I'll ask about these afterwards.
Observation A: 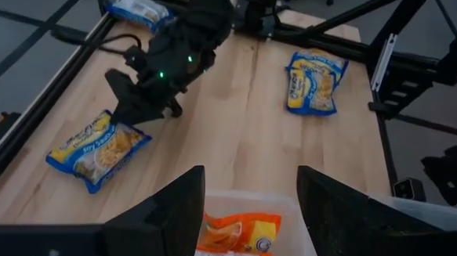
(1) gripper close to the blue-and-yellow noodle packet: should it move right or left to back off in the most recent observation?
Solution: right
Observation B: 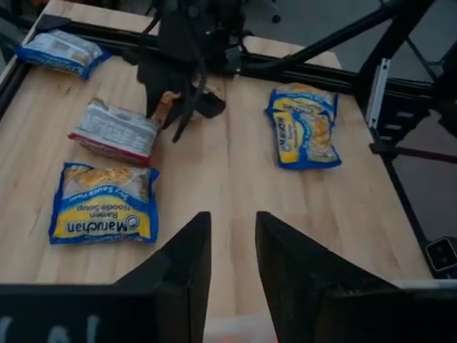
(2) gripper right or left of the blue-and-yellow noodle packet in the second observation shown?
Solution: right
